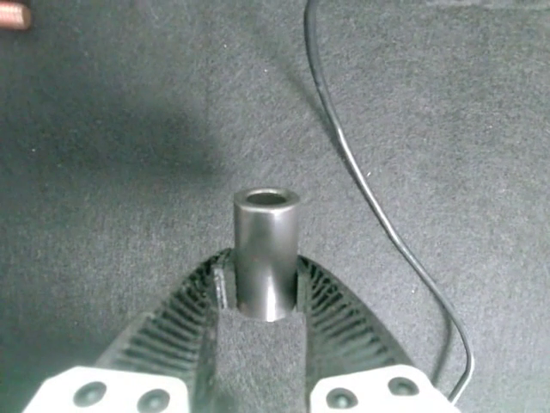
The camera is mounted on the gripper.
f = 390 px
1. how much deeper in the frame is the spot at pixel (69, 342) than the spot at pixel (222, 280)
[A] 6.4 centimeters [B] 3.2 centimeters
[A] 6.4 centimeters
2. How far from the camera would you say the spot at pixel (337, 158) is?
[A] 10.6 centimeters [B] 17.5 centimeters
[B] 17.5 centimeters
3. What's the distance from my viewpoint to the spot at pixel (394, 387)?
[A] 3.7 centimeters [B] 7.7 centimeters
[B] 7.7 centimeters
